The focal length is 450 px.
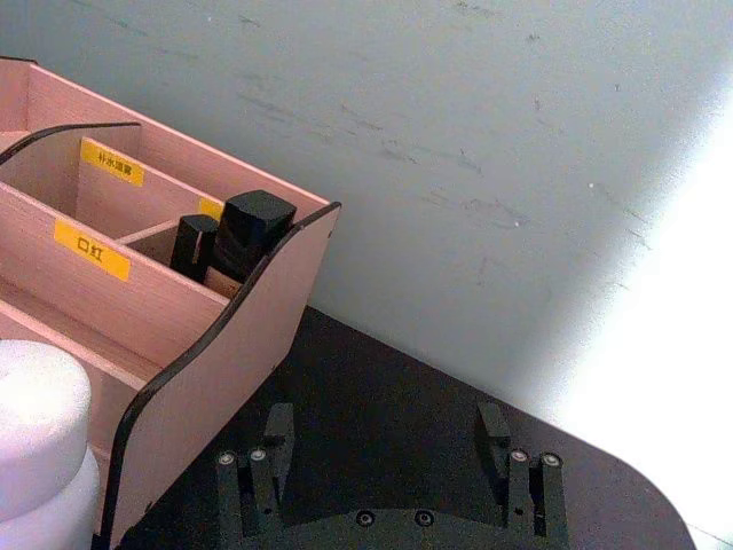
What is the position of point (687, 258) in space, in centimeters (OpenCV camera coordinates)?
(25.6, -1.3, 35.2)

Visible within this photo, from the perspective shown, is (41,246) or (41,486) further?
(41,246)

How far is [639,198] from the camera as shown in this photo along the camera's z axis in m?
0.347

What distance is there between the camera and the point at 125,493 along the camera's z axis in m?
0.192

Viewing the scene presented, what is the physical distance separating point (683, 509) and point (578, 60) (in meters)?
0.418

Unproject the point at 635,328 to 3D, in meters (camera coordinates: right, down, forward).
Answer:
(0.232, 0.045, 0.382)

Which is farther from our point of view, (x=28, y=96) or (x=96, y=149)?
(x=28, y=96)

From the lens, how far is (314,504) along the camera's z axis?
0.265 m

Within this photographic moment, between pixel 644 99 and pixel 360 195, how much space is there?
0.754ft

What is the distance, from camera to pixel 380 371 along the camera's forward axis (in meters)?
0.398

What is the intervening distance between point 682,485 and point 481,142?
369 millimetres

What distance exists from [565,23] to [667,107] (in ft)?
0.311

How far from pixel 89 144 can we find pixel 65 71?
0.234 m

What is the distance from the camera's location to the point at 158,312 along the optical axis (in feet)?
0.782

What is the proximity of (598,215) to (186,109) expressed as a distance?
380 mm

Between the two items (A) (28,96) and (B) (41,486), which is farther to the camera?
(A) (28,96)

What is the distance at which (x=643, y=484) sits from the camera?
39.5 cm

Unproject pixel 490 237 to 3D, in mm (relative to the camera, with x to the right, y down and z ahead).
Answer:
(110, -32, 389)

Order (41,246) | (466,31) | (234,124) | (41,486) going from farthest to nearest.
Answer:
(234,124)
(466,31)
(41,246)
(41,486)

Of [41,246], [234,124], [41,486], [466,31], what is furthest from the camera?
[234,124]

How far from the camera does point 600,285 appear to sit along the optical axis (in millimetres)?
378

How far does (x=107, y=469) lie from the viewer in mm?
206

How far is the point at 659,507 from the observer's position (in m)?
0.375
